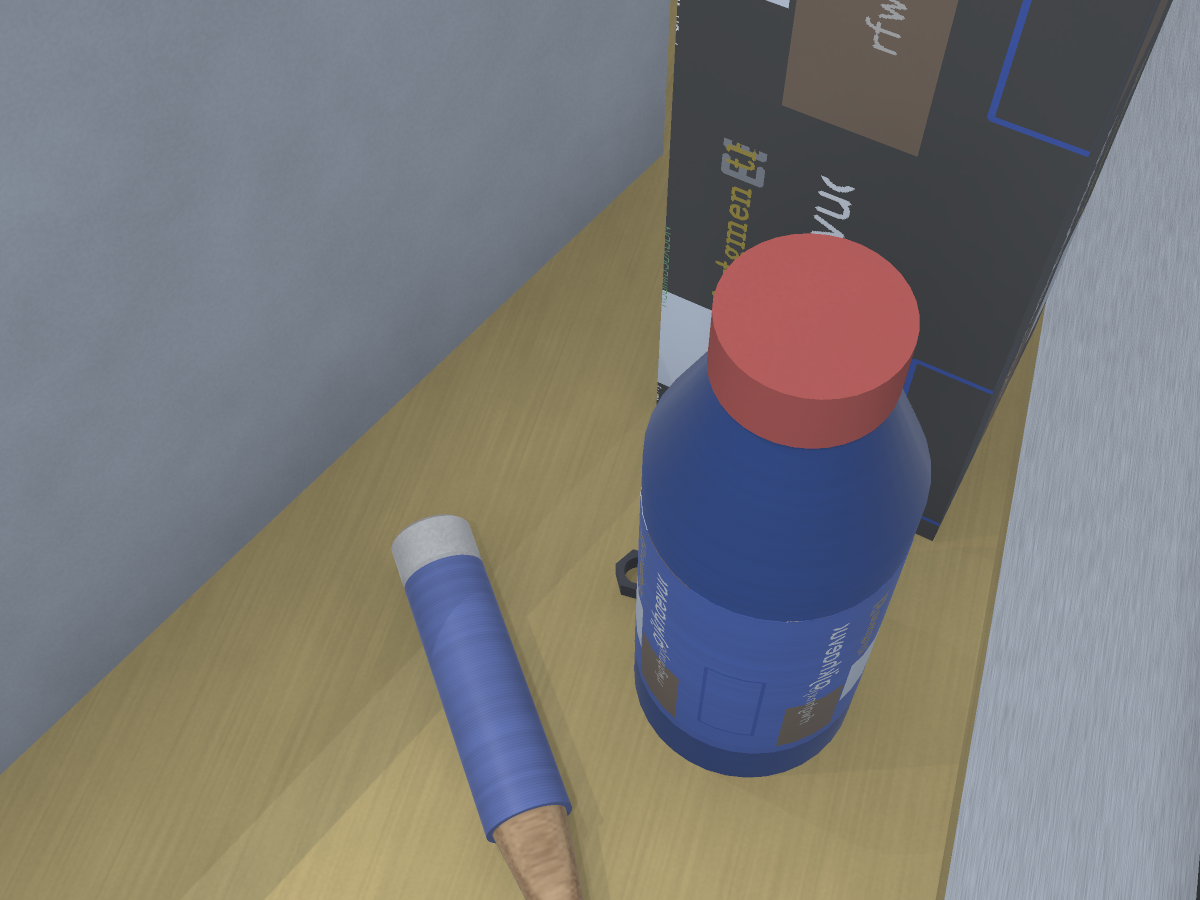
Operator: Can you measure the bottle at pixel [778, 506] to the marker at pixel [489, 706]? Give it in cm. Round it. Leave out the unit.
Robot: 10
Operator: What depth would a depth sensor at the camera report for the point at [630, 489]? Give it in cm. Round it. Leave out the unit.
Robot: 35
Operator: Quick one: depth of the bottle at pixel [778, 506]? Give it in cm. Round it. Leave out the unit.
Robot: 22
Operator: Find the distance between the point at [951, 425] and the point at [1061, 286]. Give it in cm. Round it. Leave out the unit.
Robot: 107
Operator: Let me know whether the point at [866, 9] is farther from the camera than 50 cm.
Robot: no
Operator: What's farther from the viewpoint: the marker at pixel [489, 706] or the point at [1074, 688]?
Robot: point at [1074, 688]
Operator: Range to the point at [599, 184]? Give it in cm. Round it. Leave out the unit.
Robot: 38
